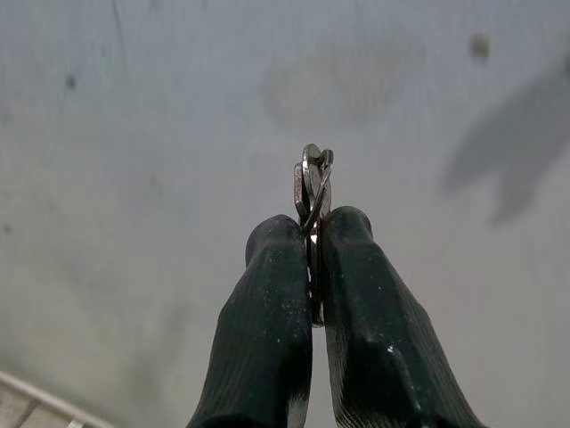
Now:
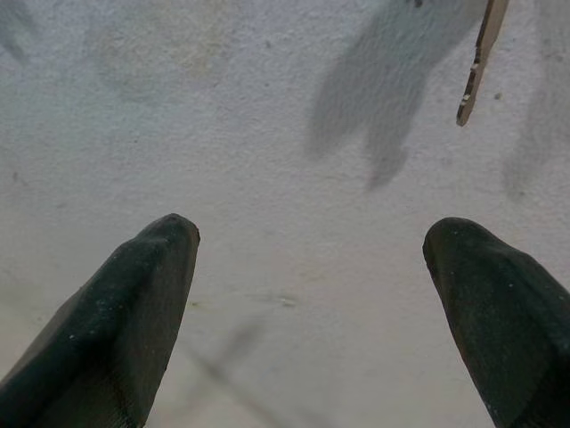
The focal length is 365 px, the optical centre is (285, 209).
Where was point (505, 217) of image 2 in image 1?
out of view
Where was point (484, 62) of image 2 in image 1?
out of view
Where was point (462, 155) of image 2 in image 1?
out of view
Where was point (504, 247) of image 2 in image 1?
on the gripper
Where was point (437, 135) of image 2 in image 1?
out of view
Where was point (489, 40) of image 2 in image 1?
out of view
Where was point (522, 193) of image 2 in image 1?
out of view
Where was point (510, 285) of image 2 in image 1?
on the gripper
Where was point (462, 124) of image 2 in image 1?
out of view
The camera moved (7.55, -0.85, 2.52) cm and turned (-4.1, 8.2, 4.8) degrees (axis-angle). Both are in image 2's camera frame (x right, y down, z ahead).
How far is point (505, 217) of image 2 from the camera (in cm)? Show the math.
Same point in image 1: out of view, so can't triangulate
Depth by eye ≈ 14.9 cm
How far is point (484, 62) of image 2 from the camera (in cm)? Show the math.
Same point in image 1: out of view, so can't triangulate
Depth by eye ≈ 11.4 cm
